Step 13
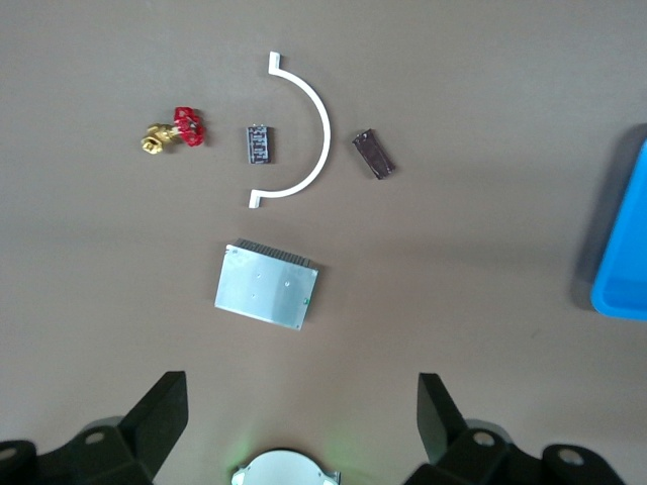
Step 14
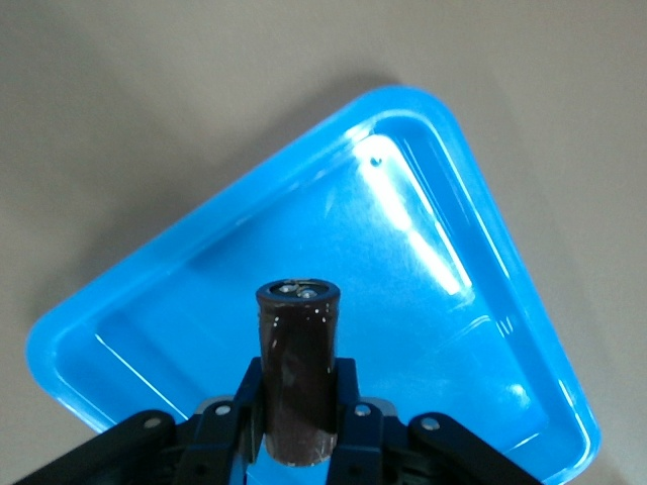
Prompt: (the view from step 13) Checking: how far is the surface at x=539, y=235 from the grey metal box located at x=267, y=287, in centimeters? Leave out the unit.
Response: 38.8

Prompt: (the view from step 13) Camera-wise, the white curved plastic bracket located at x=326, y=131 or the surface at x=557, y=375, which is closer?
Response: white curved plastic bracket located at x=326, y=131

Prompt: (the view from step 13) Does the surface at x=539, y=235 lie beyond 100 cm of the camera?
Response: no

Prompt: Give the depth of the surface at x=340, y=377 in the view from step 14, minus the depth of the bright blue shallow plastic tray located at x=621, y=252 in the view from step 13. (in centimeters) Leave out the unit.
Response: -40.1

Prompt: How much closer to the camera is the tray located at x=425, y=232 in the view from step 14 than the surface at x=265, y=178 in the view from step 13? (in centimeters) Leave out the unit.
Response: 29.9

